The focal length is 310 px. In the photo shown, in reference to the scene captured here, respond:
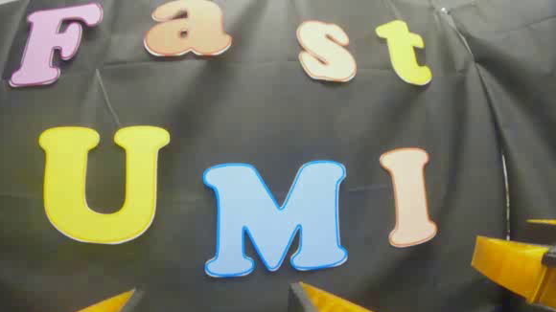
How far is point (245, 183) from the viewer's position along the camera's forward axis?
0.743 m

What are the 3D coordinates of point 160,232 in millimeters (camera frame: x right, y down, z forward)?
(-271, 208, 665)

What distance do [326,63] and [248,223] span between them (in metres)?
0.579

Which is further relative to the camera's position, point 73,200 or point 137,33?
point 137,33

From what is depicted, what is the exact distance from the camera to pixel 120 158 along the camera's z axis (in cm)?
68.9

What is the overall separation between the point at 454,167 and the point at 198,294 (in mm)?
866

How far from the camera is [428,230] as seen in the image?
0.834 metres

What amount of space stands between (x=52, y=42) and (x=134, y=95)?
406mm

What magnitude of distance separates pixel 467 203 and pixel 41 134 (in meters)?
1.289

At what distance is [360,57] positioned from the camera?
0.943m

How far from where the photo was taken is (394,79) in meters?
0.938

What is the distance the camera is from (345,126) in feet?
2.808

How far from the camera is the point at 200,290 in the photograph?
661 millimetres

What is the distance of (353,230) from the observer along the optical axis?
781mm

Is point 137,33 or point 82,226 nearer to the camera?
point 82,226

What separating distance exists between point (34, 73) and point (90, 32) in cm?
23.7

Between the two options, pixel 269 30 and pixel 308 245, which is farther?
pixel 269 30

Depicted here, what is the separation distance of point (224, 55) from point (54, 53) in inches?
22.03

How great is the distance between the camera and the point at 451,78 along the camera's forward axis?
3.245ft

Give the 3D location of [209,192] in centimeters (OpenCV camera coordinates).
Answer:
(-16.3, 10.2, 71.9)

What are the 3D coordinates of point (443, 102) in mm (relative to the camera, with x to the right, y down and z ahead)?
(592, -202, 953)
